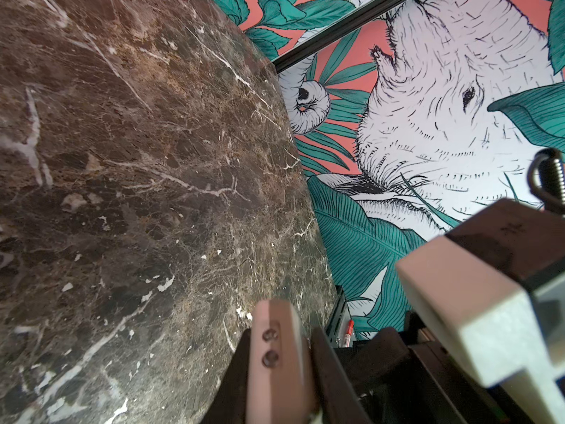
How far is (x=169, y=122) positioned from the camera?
0.959 ft

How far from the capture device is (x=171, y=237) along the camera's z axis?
257mm

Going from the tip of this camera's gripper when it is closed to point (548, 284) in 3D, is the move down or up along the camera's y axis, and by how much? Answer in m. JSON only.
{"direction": "up", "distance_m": 0.032}

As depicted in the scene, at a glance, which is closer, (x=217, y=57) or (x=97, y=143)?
(x=97, y=143)

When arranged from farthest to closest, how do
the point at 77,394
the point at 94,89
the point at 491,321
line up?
the point at 94,89 > the point at 77,394 > the point at 491,321

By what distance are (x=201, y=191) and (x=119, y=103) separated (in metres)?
0.12

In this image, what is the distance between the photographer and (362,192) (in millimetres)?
748

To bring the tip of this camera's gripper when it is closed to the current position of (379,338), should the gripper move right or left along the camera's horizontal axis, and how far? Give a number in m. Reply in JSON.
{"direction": "right", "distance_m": 0.056}

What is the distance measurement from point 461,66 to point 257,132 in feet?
1.89

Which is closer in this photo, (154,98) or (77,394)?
(77,394)

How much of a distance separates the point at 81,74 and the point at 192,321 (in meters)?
0.24

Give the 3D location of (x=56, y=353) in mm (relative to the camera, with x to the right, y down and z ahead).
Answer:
(-147, 86, 158)

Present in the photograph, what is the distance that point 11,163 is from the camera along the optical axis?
0.519 feet

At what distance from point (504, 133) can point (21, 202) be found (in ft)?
2.88

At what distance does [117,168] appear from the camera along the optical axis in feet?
0.72

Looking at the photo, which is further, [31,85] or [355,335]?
[355,335]

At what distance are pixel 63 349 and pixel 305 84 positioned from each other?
0.82 meters

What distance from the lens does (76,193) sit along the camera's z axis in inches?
7.40

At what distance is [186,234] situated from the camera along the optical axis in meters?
0.28

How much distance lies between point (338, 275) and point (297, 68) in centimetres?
66.5

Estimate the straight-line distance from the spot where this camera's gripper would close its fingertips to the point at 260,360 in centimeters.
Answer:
2.5

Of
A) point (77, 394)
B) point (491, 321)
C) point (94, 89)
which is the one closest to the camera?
point (491, 321)

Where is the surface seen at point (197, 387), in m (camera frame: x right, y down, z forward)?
(-0.085, 0.164, 0.244)

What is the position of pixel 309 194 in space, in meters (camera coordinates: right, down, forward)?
(0.083, -0.052, 0.741)

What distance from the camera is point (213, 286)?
29.4 centimetres

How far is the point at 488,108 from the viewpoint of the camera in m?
0.60

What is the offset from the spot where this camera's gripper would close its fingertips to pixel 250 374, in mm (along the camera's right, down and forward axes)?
(-9, -4, -26)
